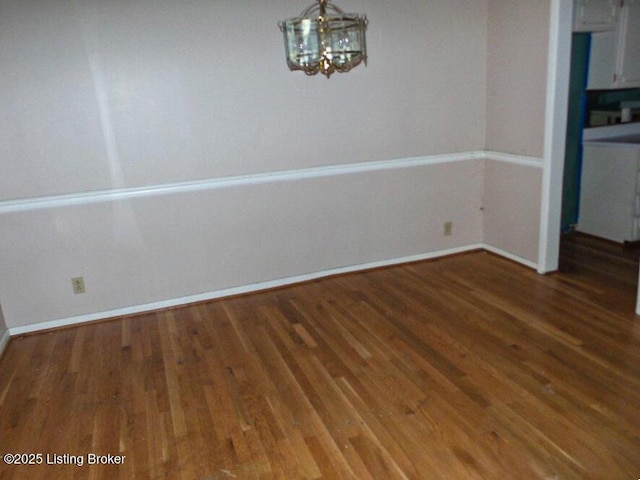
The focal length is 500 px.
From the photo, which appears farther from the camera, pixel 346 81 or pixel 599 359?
pixel 346 81

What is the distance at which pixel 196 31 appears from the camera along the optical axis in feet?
10.9

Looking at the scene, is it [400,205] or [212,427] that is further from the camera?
[400,205]

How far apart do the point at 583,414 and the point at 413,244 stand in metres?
2.23

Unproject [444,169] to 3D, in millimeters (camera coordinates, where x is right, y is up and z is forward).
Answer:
(1047, 593, 4199)

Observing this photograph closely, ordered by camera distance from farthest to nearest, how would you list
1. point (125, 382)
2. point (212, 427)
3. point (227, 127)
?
1. point (227, 127)
2. point (125, 382)
3. point (212, 427)

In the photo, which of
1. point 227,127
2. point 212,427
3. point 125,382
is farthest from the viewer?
point 227,127

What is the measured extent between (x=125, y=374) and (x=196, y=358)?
0.39m

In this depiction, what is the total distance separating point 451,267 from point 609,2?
2.41 metres

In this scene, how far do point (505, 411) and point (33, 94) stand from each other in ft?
10.5

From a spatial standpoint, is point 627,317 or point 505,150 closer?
point 627,317

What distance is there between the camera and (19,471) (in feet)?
6.82

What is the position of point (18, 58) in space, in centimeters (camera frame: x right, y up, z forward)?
(-182, 110, 302)

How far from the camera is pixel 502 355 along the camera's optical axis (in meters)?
2.73

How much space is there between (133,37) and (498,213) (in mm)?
3092

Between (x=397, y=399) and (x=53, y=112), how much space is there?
2691 mm

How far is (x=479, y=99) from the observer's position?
4156 mm

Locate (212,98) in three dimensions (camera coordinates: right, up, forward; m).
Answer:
(-0.74, 0.98, 3.45)

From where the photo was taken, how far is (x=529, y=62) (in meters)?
3.66

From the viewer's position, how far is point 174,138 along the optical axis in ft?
11.3

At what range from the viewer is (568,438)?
6.77 ft

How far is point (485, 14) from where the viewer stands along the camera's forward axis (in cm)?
399

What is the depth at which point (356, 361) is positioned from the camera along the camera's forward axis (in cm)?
278
